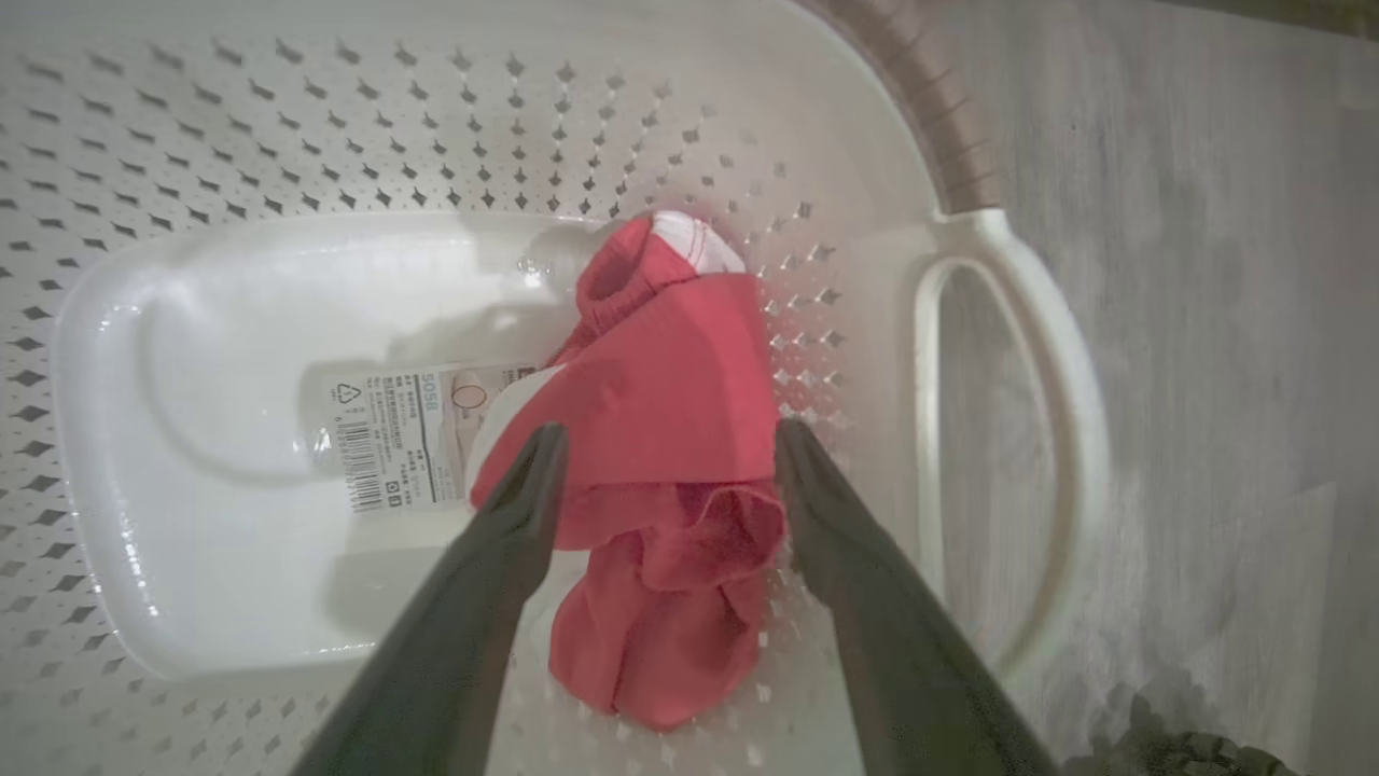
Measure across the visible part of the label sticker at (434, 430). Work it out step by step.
Physical span ≈ 6.3 cm
Edge pixels: (429, 367), (442, 506)
Span in the image = sqrt((442 - 429)^2 + (506 - 367)^2) = 140 px
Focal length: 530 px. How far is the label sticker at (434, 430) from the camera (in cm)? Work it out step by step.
Depth = focal length * physical span / span in the image = 530 * 6.3 / 140 = 23.9 cm
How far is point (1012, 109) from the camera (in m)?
0.331
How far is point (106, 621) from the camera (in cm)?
19.9
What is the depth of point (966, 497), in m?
0.340
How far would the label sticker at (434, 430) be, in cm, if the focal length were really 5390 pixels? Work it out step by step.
Depth = focal length * physical span / span in the image = 5390 * 6.3 / 140 = 242.6 cm
